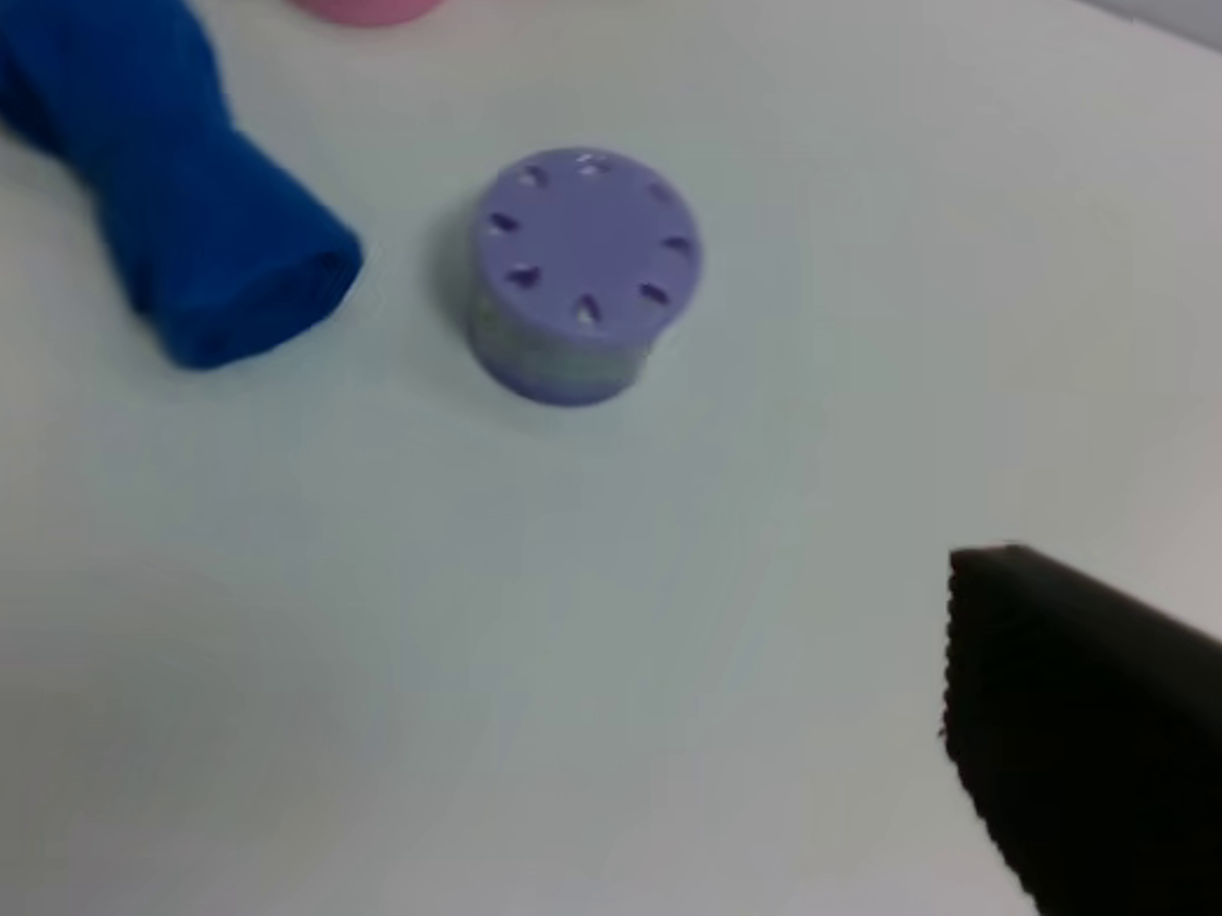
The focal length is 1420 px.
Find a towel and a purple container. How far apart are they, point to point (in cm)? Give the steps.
Towel: pixel (150, 192), depth ≈ 42.7 cm
Purple container: pixel (582, 274), depth ≈ 42.1 cm
Offset in the image plane ≈ 13.1 cm
Depth offset = 42.7 - 42.1 = 0.6 cm
Straight-line distance = sqrt(offset in the image plane^2 + depth offset^2) = sqrt(13.1^2 + 0.6^2) = 13.1 cm
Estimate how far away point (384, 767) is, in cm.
38.2
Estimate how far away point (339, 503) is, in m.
0.424
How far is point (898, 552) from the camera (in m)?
0.442
